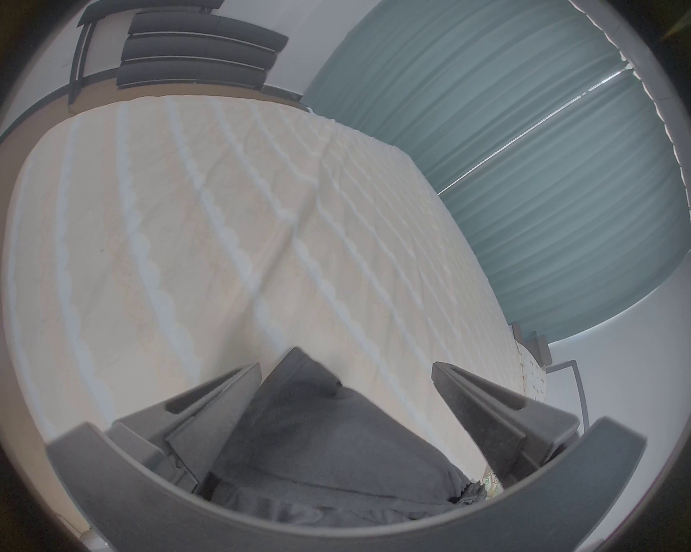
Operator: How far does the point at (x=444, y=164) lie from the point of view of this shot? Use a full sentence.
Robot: The camera sees the point at (x=444, y=164) at a depth of 117.5 centimeters.
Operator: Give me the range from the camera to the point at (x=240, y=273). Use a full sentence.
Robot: The depth of the point at (x=240, y=273) is 15.5 centimeters.
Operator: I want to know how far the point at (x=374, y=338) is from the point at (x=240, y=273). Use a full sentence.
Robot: Taking depth into account, the point at (x=374, y=338) and the point at (x=240, y=273) are 16.9 centimeters apart.
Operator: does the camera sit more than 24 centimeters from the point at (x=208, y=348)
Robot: no
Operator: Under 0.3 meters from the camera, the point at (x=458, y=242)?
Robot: no
